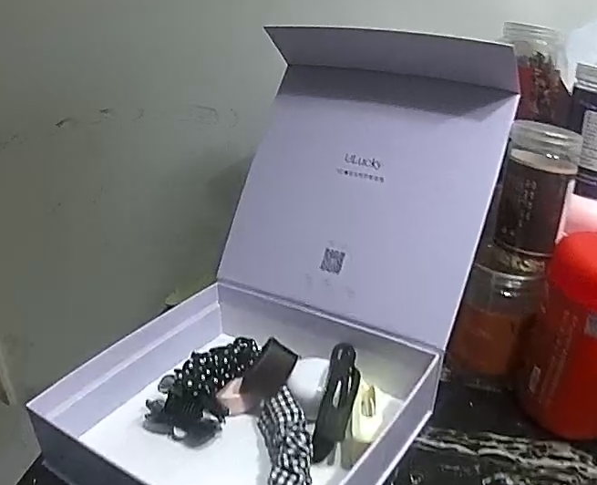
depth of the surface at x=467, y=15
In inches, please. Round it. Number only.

21

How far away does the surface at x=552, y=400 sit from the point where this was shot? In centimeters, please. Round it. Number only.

40

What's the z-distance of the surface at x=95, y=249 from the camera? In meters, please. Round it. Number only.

0.75

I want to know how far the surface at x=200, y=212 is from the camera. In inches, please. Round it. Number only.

27

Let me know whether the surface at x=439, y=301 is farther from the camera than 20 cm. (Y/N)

Y.

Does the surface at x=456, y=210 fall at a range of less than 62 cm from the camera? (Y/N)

Y.

